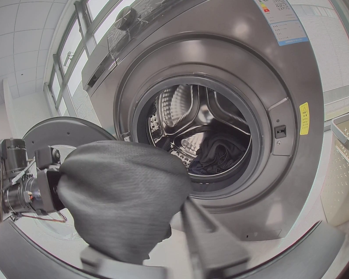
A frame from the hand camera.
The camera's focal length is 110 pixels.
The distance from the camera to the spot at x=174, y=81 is 20cm.
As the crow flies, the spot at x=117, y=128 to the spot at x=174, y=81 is 24cm.
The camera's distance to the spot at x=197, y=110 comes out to 48cm.
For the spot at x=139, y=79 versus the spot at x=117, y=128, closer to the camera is the spot at x=139, y=79.
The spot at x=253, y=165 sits 21cm from the camera.
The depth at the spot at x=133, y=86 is 24cm.
